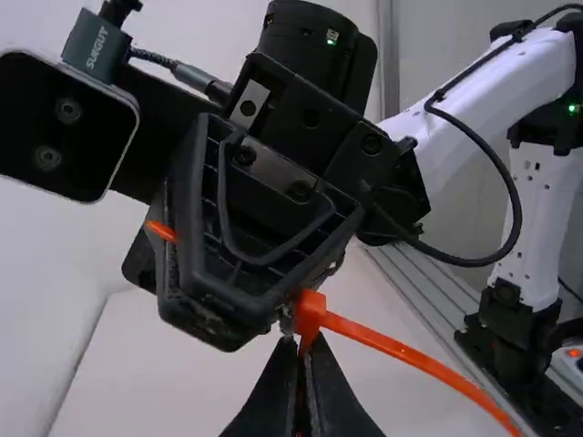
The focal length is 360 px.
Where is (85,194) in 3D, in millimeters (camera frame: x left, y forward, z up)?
(80, 132, 10)

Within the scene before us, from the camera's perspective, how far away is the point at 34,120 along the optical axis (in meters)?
0.117

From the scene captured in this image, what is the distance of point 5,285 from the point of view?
0.570 meters

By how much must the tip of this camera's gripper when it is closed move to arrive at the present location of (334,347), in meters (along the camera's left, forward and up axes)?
(-0.065, 0.567, -0.199)

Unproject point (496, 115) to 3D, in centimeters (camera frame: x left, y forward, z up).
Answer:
(-15.9, 28.4, 8.6)

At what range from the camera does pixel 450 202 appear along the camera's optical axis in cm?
106.2

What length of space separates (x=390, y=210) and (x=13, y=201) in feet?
2.302

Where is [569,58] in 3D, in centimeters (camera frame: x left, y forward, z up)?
(-22.4, 29.2, 13.6)

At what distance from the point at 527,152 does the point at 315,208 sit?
35.6 centimetres

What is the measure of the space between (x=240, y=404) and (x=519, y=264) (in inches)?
18.08

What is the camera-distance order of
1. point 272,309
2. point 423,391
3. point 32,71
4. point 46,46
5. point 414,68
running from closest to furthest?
point 272,309 < point 32,71 < point 423,391 < point 46,46 < point 414,68

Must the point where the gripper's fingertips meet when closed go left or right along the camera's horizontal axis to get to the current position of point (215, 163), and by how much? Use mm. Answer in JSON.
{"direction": "left", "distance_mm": 23}

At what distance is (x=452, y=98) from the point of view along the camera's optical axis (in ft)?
0.914

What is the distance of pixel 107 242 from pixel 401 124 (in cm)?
83.1

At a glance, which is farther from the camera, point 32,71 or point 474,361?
point 474,361

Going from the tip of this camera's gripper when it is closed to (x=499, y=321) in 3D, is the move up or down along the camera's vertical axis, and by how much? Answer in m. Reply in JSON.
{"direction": "down", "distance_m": 0.095}

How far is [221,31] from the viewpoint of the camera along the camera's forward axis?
747 mm

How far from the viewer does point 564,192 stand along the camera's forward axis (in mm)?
368

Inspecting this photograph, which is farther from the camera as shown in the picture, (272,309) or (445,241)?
(445,241)

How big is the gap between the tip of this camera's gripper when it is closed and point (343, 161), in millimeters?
72

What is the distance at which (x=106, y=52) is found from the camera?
12.2cm

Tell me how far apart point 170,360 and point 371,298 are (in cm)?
43.0

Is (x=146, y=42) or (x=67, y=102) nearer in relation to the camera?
(x=67, y=102)

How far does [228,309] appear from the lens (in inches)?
2.31

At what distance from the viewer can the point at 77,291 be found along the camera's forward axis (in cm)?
78.5

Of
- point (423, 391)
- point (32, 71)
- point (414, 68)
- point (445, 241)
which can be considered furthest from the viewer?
point (445, 241)

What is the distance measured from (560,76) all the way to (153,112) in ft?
1.083
